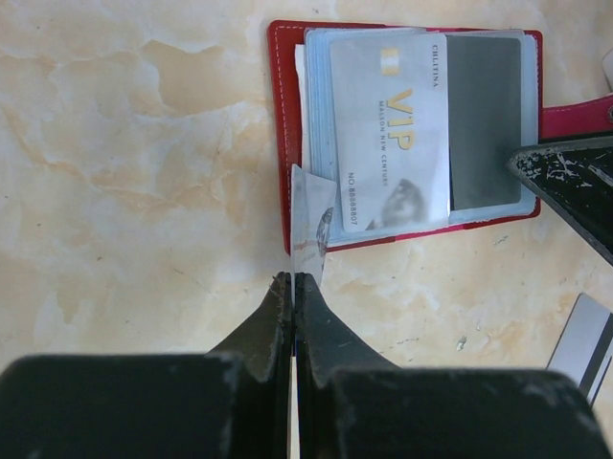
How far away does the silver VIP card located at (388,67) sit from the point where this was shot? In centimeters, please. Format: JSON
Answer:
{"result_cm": 18.1}
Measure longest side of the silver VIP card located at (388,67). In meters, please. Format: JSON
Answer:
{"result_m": 0.087}
